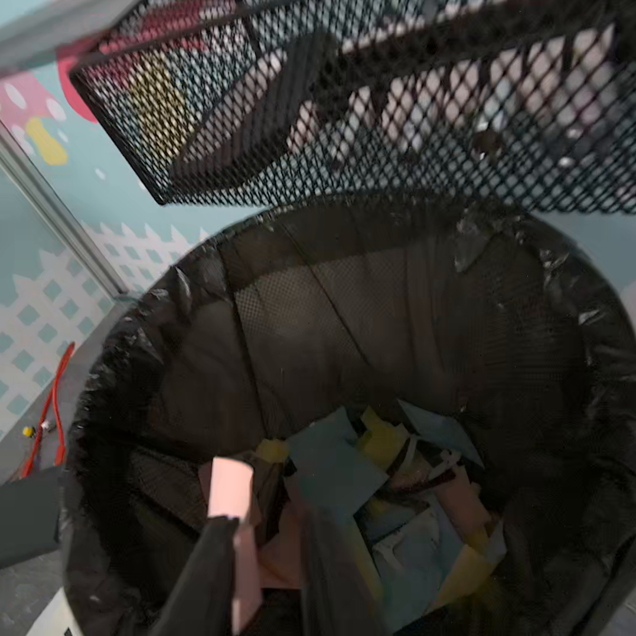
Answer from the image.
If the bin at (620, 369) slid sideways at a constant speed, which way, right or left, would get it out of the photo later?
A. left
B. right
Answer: A
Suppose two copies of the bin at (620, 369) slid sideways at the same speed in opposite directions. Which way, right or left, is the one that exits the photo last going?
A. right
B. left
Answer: B
